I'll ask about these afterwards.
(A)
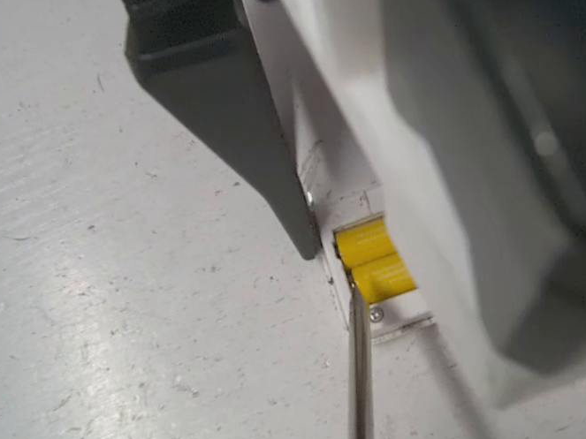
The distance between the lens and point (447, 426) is 15.3 centimeters.
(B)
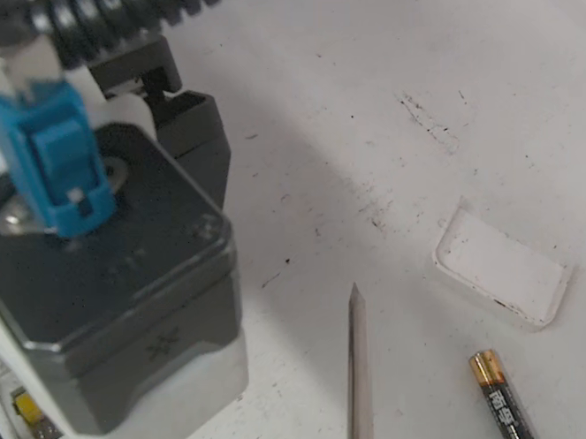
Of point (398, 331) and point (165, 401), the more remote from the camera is point (398, 331).
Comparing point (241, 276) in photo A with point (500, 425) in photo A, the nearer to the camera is point (500, 425) in photo A.
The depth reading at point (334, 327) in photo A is 16.7 centimeters.
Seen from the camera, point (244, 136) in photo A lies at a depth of 12.3 centimeters.
